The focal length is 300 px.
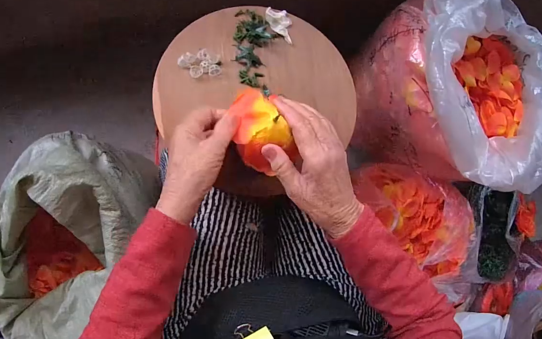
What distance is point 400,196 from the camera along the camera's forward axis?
649 mm

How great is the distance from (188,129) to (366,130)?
500mm

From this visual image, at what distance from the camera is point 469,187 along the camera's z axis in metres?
0.714

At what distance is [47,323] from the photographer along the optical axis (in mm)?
377

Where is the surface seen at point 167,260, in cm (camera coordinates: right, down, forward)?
(-9.7, 8.6, 25.6)

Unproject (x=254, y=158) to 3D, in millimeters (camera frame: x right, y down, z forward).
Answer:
(-18, -12, 310)

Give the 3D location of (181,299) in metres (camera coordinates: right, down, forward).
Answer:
(-0.113, 0.168, 0.344)

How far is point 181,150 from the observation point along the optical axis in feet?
0.911

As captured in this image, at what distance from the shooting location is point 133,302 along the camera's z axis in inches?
9.14

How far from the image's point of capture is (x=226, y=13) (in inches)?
15.63

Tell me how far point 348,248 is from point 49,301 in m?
0.553

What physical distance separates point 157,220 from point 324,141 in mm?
180

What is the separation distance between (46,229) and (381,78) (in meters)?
0.777

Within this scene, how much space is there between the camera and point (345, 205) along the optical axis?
0.982 feet

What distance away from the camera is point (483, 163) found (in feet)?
1.331

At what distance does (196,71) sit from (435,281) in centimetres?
66.3

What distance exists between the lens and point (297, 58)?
410 mm
